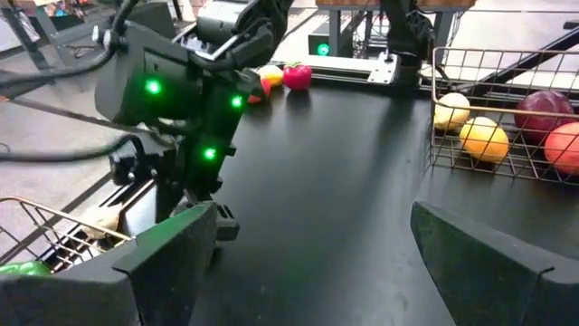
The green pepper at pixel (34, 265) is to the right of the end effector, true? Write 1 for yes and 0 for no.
0
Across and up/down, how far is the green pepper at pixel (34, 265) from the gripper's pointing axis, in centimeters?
It's 29.2 centimeters to the left and 15.6 centimeters down.
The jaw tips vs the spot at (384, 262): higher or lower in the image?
The jaw tips are higher in the image.
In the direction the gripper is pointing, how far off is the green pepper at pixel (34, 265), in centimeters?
About 16.4 centimeters, forward only.
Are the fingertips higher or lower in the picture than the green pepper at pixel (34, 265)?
In the picture, the fingertips appear higher than the green pepper at pixel (34, 265).
